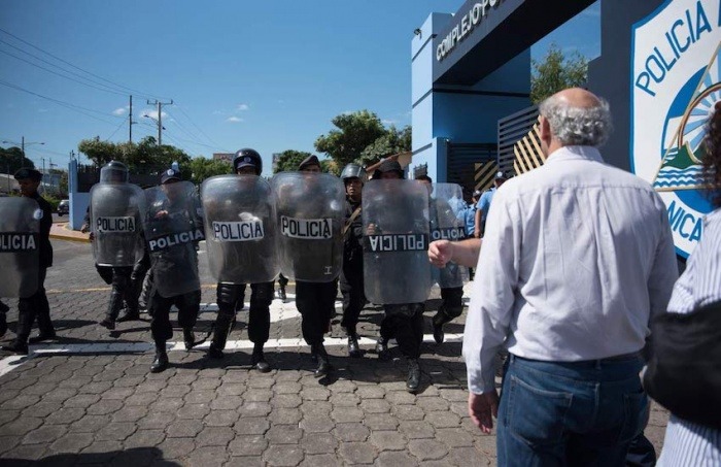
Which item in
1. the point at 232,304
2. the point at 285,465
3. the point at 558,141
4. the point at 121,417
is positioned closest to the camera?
the point at 558,141

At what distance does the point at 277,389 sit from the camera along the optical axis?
3689 millimetres

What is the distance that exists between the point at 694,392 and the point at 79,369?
183 inches

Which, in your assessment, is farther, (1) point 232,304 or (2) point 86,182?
(2) point 86,182

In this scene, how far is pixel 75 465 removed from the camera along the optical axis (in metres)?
2.60

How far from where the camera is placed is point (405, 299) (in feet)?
11.9

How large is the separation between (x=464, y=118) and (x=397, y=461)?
10171 millimetres

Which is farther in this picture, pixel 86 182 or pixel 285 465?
pixel 86 182

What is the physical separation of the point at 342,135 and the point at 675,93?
26502 mm

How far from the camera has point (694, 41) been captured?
144 inches

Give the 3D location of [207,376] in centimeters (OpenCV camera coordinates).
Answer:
(-134, 125, 396)

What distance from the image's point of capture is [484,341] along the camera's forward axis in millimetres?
1505

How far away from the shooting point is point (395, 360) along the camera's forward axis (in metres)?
4.36

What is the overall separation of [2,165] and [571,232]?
3878 inches

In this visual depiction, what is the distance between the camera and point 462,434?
2955 mm

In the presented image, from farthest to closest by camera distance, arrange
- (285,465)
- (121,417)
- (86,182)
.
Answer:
(86,182), (121,417), (285,465)

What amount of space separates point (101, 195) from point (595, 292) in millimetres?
4684

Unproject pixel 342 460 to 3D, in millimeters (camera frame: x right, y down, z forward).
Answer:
(-106, 1335, 2660)

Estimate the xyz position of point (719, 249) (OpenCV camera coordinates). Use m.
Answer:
(0.82, 0.04, 1.03)

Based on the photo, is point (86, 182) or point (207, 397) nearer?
point (207, 397)

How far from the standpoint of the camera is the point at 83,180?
22.3 m

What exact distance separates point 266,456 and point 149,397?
137 centimetres

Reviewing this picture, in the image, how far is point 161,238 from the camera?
3953 millimetres
